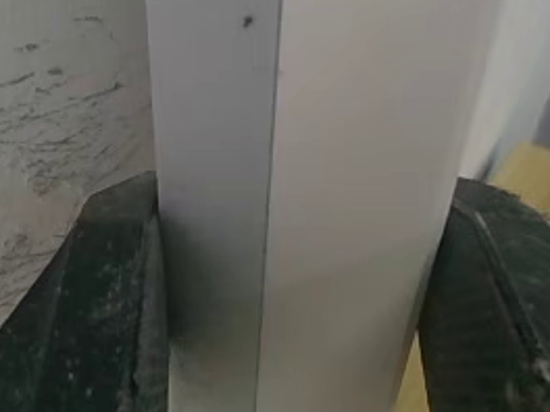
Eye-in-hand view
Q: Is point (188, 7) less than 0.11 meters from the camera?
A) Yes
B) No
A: A) Yes
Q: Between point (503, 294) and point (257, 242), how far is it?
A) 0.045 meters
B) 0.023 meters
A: B) 0.023 meters
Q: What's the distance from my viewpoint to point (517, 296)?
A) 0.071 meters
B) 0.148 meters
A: A) 0.071 meters
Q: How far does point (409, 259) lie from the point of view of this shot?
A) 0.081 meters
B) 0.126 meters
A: A) 0.081 meters
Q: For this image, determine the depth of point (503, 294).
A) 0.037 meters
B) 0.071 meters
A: B) 0.071 meters
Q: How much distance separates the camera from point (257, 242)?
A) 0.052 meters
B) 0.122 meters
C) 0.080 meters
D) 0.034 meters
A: C) 0.080 meters
